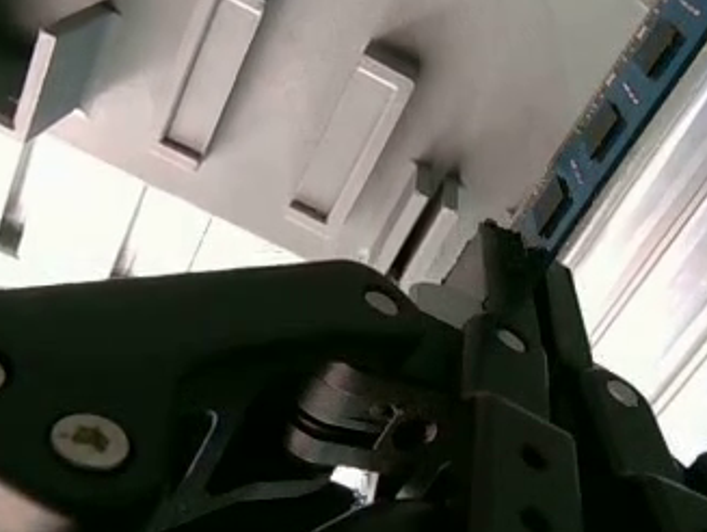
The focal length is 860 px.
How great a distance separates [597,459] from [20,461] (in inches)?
2.81

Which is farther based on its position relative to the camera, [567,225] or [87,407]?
[567,225]

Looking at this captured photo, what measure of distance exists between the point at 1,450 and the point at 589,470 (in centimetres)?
7.2

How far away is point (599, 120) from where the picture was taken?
15.9cm

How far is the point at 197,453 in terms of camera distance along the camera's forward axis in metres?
0.100

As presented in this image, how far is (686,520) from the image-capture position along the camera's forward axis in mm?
92

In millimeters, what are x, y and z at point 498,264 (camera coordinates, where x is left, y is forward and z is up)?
(-26, 152, 0)

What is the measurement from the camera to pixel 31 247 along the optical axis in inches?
12.40

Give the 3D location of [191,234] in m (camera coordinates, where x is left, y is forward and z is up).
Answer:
(0.055, 0.305, 0.010)

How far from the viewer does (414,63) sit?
0.264 metres

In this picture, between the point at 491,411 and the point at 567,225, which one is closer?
the point at 491,411

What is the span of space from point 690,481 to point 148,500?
7.8cm

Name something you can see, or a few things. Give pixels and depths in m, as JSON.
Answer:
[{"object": "green-blue stick", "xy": [660, 31], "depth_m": 0.156}]

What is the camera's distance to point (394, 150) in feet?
0.906

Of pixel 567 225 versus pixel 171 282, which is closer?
pixel 171 282

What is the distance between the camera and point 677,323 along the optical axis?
298mm

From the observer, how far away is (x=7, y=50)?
0.903 ft

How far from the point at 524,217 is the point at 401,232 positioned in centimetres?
10.0
